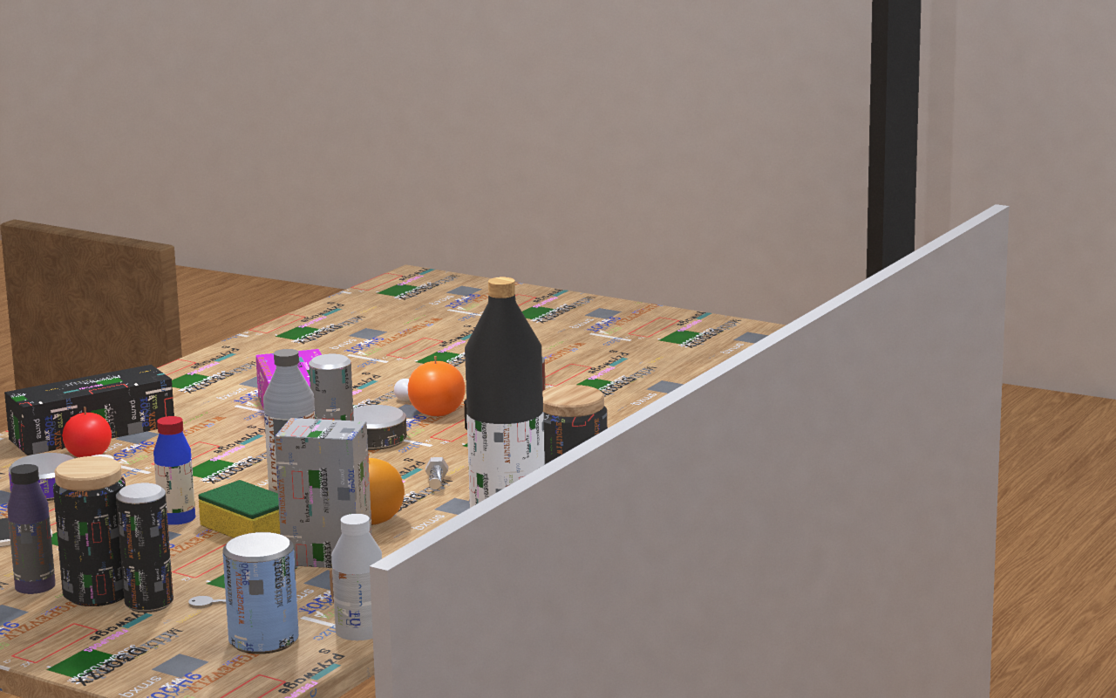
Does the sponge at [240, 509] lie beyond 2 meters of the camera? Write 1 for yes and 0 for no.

1

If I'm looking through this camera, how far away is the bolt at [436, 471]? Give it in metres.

2.95

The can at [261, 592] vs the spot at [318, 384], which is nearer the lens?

can at [261, 592]

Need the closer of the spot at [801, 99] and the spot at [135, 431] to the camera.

spot at [135, 431]

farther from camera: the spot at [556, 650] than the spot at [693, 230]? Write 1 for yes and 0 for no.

0

